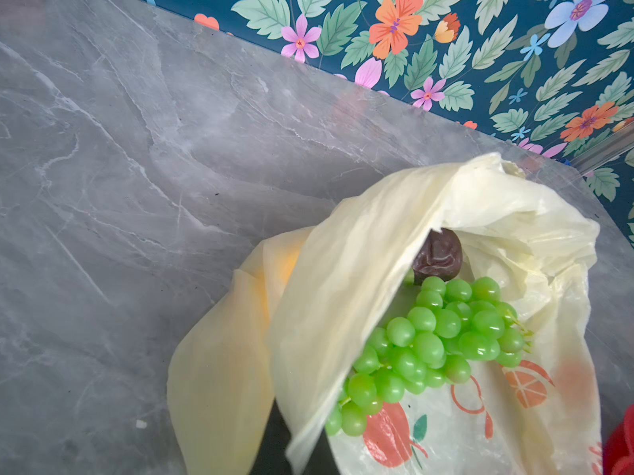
1. what depth is the point at (14, 58) at
[centimetres] A rough figure will do.
20
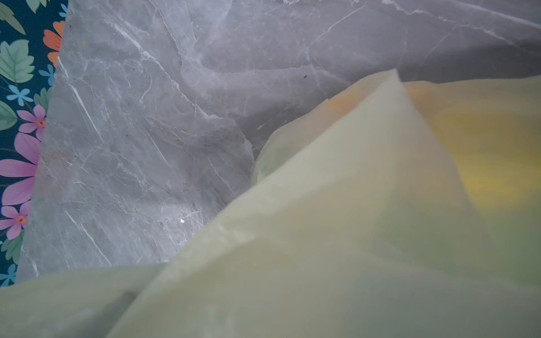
2. what depth is the point at (388, 37) at
[centimetres] A rough figure will do.
19
